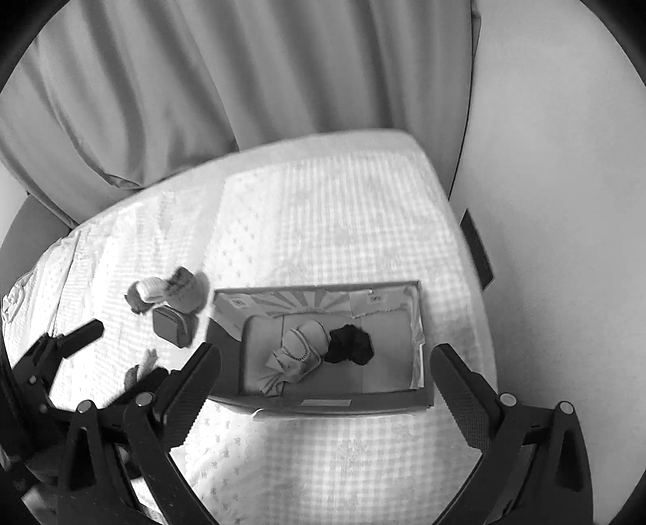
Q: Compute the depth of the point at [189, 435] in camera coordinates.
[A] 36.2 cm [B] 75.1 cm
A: A
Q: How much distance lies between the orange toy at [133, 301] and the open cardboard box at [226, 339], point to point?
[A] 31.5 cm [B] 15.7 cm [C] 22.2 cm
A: A
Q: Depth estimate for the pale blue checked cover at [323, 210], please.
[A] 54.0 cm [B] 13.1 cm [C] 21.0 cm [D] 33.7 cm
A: A
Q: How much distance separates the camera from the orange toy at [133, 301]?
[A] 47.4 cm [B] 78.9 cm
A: A
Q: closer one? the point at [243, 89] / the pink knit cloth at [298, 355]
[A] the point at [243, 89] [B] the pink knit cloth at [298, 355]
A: B
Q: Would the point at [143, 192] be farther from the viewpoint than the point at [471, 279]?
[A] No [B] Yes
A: B
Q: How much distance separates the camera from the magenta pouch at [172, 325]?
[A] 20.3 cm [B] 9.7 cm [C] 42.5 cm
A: C
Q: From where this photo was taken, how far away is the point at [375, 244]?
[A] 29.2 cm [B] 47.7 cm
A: B
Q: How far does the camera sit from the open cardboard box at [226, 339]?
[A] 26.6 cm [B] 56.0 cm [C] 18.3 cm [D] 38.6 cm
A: D
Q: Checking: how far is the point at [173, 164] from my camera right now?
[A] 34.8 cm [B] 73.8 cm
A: B
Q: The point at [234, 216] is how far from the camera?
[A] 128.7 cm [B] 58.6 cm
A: B
